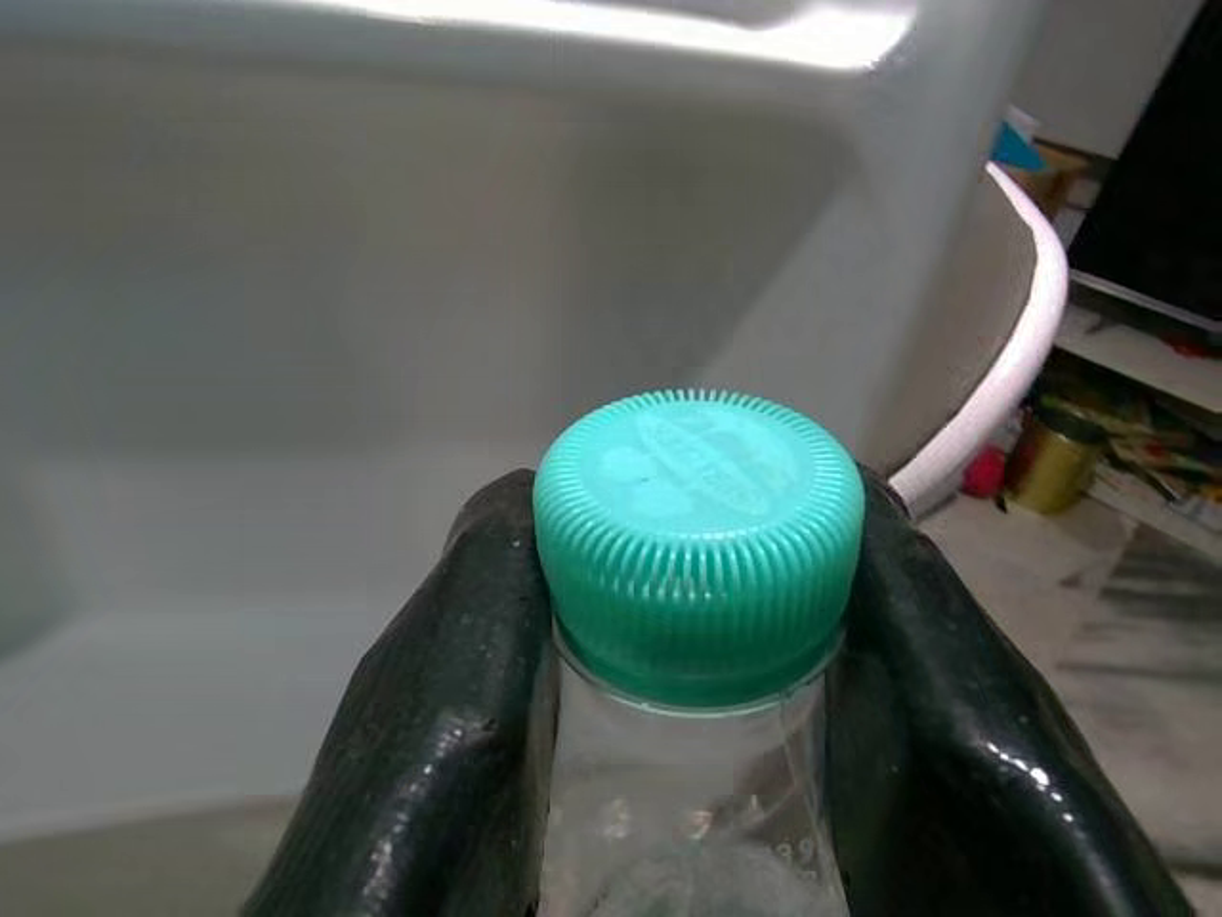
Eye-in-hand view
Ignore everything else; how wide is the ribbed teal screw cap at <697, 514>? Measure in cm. Maybe 2.8 centimeters.
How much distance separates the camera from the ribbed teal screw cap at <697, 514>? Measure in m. About 0.066 meters.
